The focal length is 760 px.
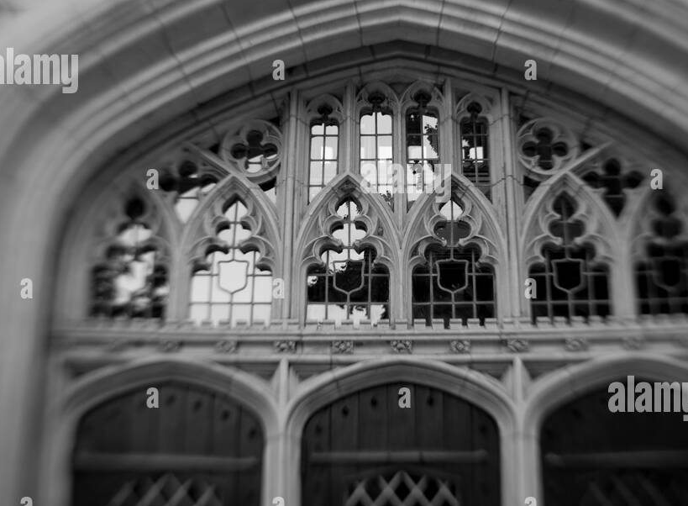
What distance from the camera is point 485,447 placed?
5041 millimetres

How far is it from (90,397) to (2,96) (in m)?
2.02

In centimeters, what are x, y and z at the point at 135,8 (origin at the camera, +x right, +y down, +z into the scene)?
(-135, -159, 498)

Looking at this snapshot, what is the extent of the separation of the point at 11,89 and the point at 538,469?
13.5 ft

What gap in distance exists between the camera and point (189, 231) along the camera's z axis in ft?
18.1

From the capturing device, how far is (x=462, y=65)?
18.1ft

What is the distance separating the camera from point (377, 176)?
5530 millimetres

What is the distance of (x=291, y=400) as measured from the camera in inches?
201

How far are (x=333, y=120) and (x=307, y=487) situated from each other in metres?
2.62

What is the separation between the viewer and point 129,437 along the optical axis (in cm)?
526

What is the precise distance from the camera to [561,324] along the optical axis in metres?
5.11

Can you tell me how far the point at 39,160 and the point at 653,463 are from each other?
4484 millimetres

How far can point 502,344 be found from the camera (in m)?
5.10

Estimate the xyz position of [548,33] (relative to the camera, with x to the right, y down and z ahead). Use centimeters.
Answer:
(141, -152, 508)

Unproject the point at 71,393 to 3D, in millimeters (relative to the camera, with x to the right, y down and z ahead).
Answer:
(-1786, 923, 5211)

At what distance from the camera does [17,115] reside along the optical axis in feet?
16.0

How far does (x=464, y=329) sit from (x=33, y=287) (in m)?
2.80

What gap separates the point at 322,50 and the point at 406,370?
2340 millimetres
